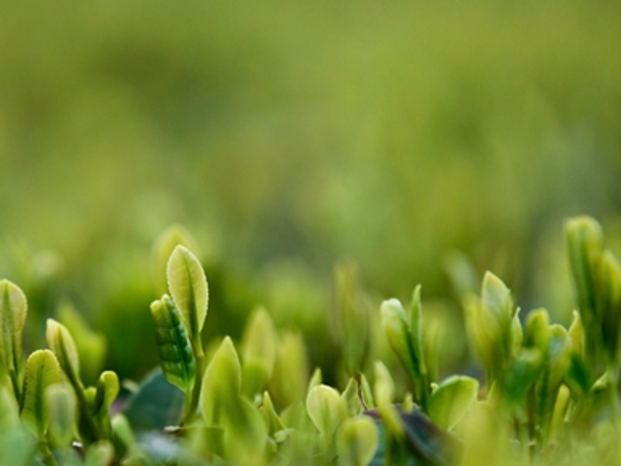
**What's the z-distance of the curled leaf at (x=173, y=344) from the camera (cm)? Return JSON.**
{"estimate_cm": 32.2}

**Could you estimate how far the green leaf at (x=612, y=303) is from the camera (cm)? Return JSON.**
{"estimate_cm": 34.1}

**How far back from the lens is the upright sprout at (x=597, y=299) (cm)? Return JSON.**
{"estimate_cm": 34.3}

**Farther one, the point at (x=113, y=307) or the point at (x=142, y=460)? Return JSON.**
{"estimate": "point at (x=113, y=307)"}

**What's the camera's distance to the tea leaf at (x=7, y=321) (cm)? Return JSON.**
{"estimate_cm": 32.5}

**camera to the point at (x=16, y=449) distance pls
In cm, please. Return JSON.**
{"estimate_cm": 29.5}

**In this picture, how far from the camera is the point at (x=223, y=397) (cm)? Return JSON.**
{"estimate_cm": 31.9}

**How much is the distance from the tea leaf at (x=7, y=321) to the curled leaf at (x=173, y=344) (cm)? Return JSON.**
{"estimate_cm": 3.6}

